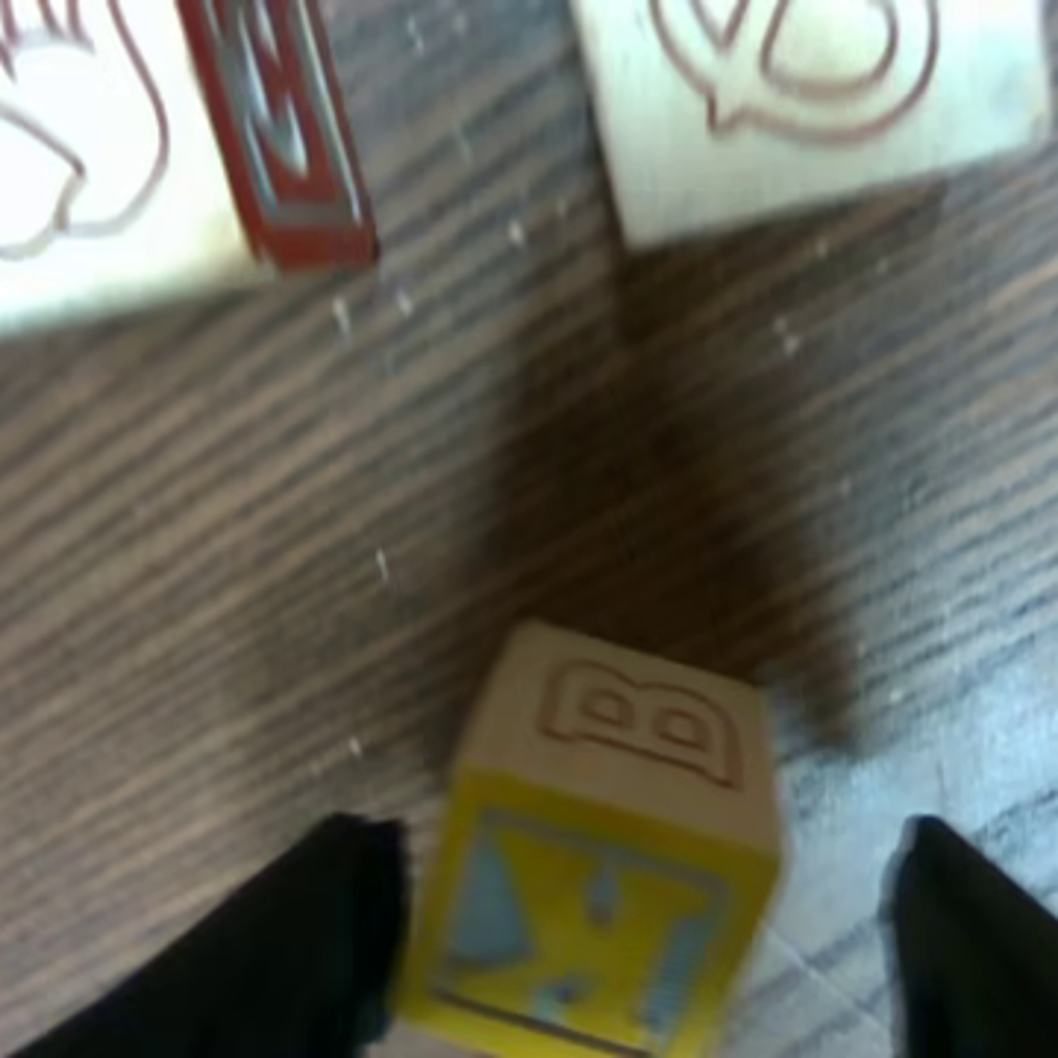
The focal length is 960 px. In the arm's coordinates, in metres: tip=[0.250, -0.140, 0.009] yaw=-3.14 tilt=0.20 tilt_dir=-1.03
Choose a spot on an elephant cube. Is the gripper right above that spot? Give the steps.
Elephant cube: at (606, 865)
Going straight down, the gripper lands at: (605, 870)
Gap right in the image ≈ 0.001 m
Gap up in the image ≈ 0.008 m
Image right, in the arm's axes = (cos(yaw), sin(yaw)) = (cos(-3.14), sin(-3.14)) = (-1.000, -0.002)
Image up, in the arm's axes = (-sin(yaw), cos(yaw)) = (0.002, -1.000)
Move = gap right × image right + gap up × image up = 0.001 × (-1.000, -0.002) + 0.008 × (0.002, -1.000) = (-0.001, -0.008) m
Goal = tip + move = (0.250, -0.140) + (-0.001, -0.008) = (0.249, -0.148) m
Distance to move = √((-0.001)² + (-0.008)²) = 0.008 m
Lined up (within 0.02 m)? 0.008 < 0.02, so yes
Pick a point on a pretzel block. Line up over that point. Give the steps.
Pretzel block: at (777, 104)
Going straight down, the gripper lands at: (605, 870)
Gap right in the image ≈ 0.012 m
Gap up in the image ≈ 0.069 m
Image right, in the arm's axes = (cos(yaw), sin(yaw)) = (cos(-3.14), sin(-3.14)) = (-1.000, -0.002)
Image up, in the arm's axes = (-sin(yaw), cos(yaw)) = (0.002, -1.000)
Move = gap right × image right + gap up × image up = 0.012 × (-1.000, -0.002) + 0.069 × (0.002, -1.000) = (-0.012, -0.069) m
Goal = tip + move = (0.250, -0.140) + (-0.012, -0.069) = (0.238, -0.209) m
Distance to move = √((-0.012)² + (-0.069)²) = 0.070 m
Lined up already (within 0.02 m)? 0.070 ≥ 0.02, so no
